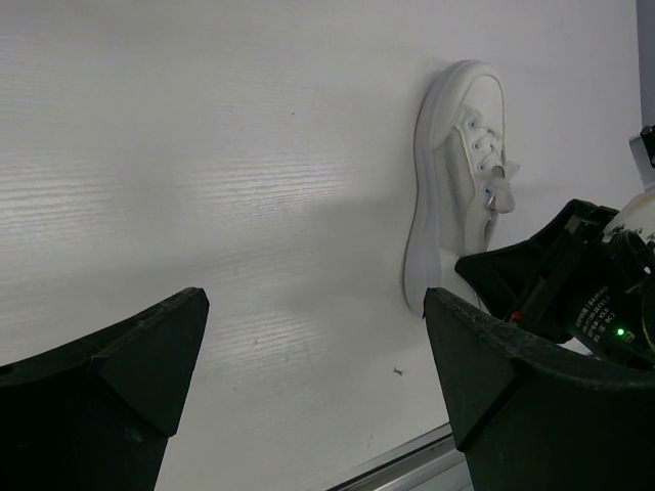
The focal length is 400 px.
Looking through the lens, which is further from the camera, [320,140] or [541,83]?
[541,83]

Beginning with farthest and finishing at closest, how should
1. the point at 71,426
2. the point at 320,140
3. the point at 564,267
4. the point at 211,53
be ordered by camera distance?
1. the point at 320,140
2. the point at 211,53
3. the point at 564,267
4. the point at 71,426

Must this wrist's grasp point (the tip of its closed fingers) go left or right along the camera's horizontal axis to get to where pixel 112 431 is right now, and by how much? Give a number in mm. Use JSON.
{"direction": "left", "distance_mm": 42}

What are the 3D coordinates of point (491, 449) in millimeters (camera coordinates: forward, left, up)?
(92, -37, -46)

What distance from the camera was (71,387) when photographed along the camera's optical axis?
2.89 inches

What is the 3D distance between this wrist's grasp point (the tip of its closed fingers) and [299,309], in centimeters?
17.5

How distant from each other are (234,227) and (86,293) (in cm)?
10.3

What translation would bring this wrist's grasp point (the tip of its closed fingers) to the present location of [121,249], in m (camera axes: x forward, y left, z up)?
(0.106, 0.128, 0.018)

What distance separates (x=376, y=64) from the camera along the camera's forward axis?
35.6 cm

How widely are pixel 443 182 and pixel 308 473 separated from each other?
27.4 cm

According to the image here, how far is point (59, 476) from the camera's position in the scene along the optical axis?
73 mm

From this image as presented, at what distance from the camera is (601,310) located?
228mm

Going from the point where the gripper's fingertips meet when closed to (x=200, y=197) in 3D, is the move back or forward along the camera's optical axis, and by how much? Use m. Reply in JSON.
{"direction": "forward", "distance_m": 0.130}

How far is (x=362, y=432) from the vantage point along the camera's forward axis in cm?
35.4

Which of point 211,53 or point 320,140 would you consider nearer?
point 211,53

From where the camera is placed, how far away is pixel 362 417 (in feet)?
1.16

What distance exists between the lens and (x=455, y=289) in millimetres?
354

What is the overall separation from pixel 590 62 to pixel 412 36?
32.3 centimetres

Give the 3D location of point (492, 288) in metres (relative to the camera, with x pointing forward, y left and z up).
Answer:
(0.309, -0.126, -0.029)

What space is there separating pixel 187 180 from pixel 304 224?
0.09 metres

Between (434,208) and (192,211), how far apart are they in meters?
0.21

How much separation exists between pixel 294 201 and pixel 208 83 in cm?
10.4

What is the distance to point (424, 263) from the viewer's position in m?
0.36

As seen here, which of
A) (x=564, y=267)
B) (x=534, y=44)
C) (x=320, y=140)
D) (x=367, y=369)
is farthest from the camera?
(x=534, y=44)

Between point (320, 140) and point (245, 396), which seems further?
point (320, 140)

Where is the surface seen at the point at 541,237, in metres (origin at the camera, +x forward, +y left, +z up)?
(0.270, -0.144, 0.009)

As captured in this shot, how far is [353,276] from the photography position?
346 millimetres
